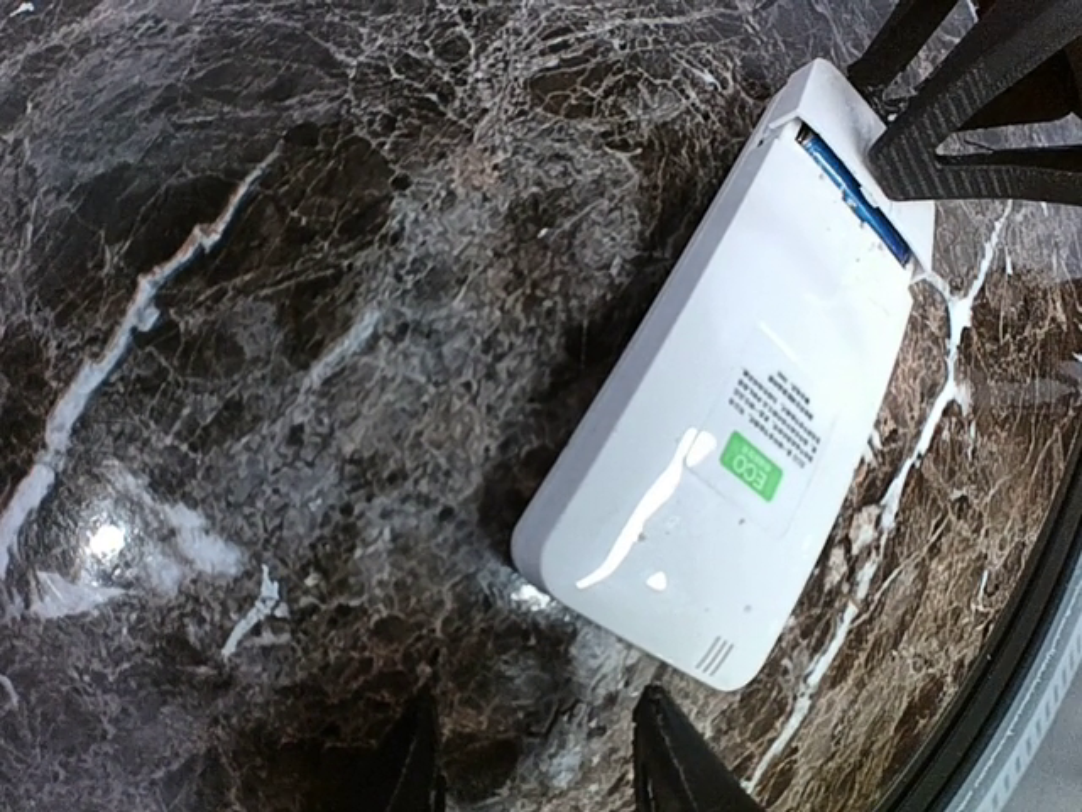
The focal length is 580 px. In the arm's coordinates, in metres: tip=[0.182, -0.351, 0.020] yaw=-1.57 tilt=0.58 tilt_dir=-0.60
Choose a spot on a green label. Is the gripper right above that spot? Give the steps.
Green label: pixel (741, 457)
Going straight down, the gripper lands at: (523, 695)
Gap right in the image ≈ 0.034 m
Gap up in the image ≈ 0.045 m
Image right, in the arm's axes = (cos(yaw), sin(yaw)) = (cos(-1.57), sin(-1.57)) = (0.001, -1.000)
Image up, in the arm's axes = (-sin(yaw), cos(yaw)) = (1.000, 0.001)
Move = gap right × image right + gap up × image up = 0.034 × (0.001, -1.000) + 0.045 × (1.000, 0.001) = (0.045, -0.034) m
Goal = tip + move = (0.182, -0.351) + (0.045, -0.034) = (0.227, -0.385) m
Distance to move = √(0.045² + (-0.034)²) = 0.056 m
Lined up (within 0.02 m)? 0.056 ≥ 0.02, so no
